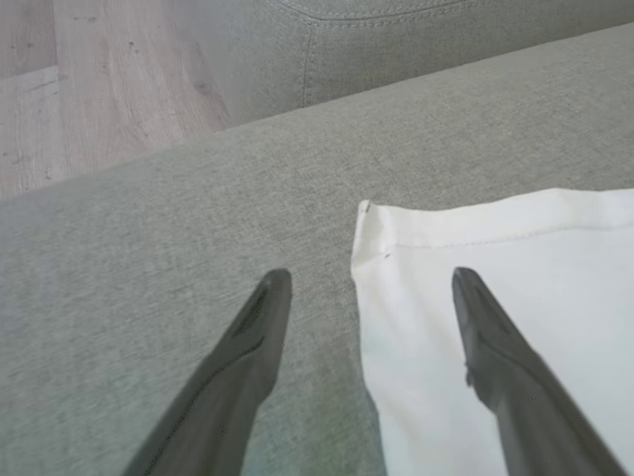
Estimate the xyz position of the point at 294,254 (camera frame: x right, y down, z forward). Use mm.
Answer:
(-7, 6, 143)

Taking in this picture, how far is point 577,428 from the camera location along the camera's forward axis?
0.182ft

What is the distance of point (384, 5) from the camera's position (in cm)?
30.1

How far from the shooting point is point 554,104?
7.06 inches

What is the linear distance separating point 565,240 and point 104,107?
2.697 ft

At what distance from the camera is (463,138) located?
6.72 inches

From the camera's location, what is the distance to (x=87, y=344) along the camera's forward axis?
0.436 feet

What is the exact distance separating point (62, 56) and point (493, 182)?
96.8cm

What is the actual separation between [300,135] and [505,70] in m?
0.12

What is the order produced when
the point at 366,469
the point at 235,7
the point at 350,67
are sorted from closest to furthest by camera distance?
the point at 366,469, the point at 350,67, the point at 235,7

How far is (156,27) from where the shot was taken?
0.90 m

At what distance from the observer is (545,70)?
20.0cm

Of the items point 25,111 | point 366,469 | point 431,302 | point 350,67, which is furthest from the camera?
point 25,111

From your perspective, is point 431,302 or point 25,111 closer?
point 431,302

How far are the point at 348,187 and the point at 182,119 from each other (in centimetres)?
65.4

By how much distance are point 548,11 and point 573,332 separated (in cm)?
33.6

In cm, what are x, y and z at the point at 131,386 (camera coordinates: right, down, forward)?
(-5.4, 4.3, 12.3)

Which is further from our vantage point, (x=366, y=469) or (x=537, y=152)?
(x=537, y=152)

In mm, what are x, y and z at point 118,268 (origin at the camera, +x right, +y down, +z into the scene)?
(-69, 11, 150)

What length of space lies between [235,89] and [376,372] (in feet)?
1.18

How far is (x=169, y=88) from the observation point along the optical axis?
78.8 cm

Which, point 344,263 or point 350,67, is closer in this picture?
point 344,263

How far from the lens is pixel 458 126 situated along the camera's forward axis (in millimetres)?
176
